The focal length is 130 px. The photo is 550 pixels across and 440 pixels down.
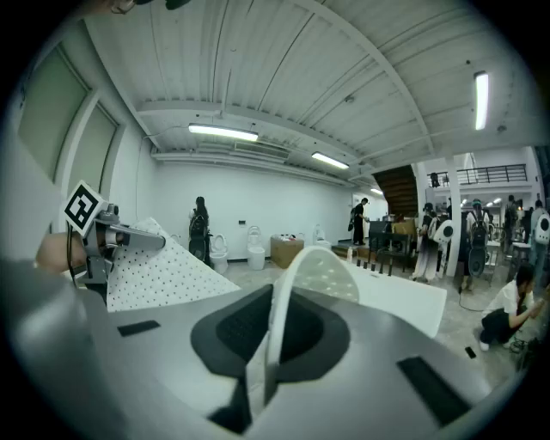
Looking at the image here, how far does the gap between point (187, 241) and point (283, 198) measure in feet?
9.42

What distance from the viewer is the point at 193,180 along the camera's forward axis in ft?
9.47

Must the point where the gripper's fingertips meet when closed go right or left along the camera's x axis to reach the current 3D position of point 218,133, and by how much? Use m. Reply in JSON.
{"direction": "left", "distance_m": 0.997}

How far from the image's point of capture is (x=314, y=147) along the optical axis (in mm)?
2865

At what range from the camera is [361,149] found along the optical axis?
107.12 inches

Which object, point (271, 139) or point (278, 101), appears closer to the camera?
point (278, 101)

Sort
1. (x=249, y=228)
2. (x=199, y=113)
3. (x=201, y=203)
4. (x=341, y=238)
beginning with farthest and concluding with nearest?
1. (x=341, y=238)
2. (x=249, y=228)
3. (x=201, y=203)
4. (x=199, y=113)

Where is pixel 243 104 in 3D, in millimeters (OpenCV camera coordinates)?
(-531, -1840, 1608)

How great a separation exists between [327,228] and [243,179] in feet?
10.93

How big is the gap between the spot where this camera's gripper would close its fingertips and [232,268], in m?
3.11

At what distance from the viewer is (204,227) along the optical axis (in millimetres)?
2350

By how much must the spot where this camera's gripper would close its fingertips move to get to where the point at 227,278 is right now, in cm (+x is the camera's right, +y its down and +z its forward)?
(-97.9, 108.4, 223.8)

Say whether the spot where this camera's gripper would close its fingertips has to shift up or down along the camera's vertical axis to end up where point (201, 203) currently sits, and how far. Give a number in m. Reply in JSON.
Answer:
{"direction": "up", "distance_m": 0.403}

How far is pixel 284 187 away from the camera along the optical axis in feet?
12.65

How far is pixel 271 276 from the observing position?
8.305 feet

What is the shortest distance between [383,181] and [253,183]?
4365 millimetres

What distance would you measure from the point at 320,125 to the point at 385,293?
8.992ft

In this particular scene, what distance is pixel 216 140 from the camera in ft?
8.32

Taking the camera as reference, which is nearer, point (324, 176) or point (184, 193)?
point (184, 193)

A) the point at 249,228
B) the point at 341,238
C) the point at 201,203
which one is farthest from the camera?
the point at 341,238

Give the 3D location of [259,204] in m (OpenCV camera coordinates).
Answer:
(-0.502, -0.433, 3.550)

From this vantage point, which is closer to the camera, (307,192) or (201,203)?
(201,203)

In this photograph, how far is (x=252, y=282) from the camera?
224.2 cm

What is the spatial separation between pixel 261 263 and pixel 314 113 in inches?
124.67

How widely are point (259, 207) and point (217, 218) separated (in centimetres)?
113.9

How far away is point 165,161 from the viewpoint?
2508mm

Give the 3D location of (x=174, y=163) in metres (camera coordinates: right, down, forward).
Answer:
(-2.641, -1.469, 2.672)
